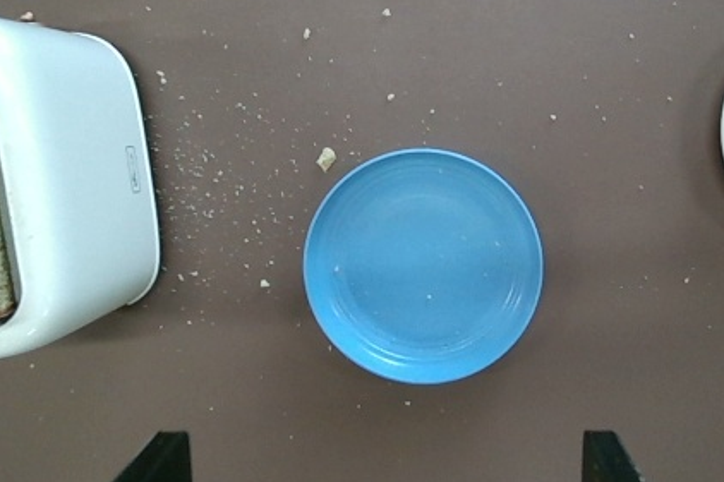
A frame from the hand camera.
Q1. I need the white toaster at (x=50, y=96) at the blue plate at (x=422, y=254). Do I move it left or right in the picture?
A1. Right.

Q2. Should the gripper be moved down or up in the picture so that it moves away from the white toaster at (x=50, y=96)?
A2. Down.

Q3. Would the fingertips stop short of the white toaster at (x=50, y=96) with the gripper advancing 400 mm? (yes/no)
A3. No.

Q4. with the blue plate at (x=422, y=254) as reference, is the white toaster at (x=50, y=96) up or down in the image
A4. Up.

